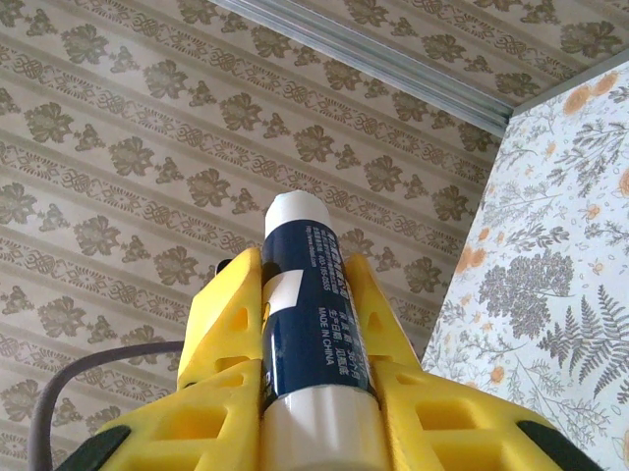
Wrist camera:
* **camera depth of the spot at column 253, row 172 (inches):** 25.9
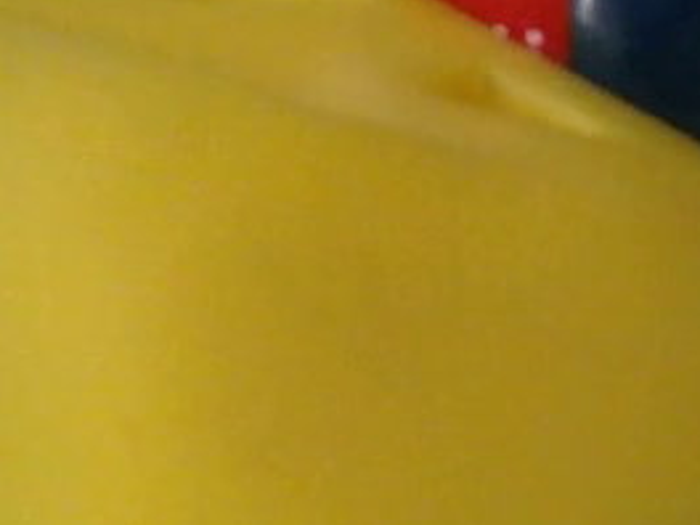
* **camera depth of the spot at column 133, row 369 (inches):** 1.2
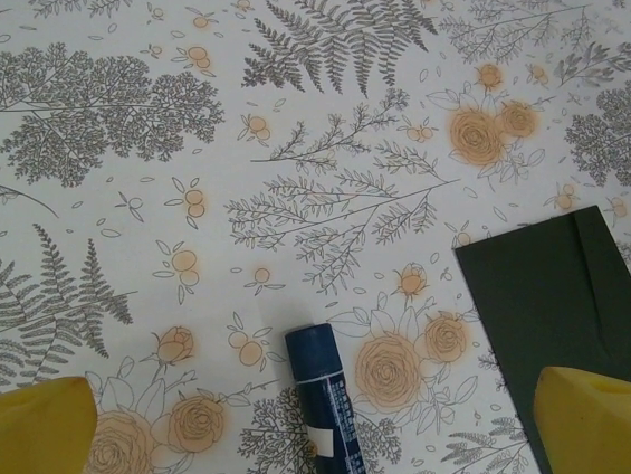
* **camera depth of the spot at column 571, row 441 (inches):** 3.3
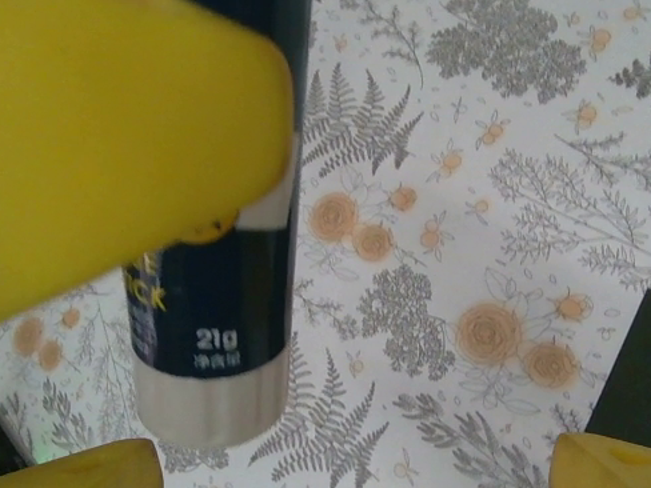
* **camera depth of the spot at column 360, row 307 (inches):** 14.7
